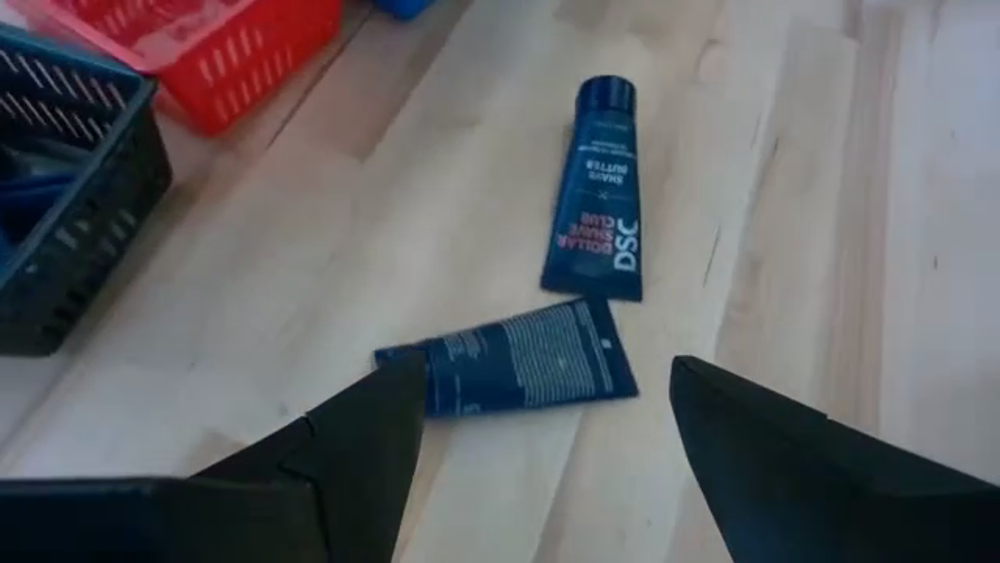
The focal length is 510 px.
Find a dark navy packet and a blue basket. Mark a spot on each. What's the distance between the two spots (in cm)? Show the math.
Dark navy packet: at (536, 360), depth ≈ 19.3 cm
Blue basket: at (74, 99), depth ≈ 19.4 cm
Difference across the image ≈ 20.5 cm
Depth difference = 19.4 - 19.3 = 0.1 cm
Straight-line distance = sqrt(difference across the image^2 + depth difference^2) = sqrt(20.5^2 + 0.1^2) = 20.5 cm
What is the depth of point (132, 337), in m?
0.185
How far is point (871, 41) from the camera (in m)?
0.312
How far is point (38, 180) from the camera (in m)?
0.200
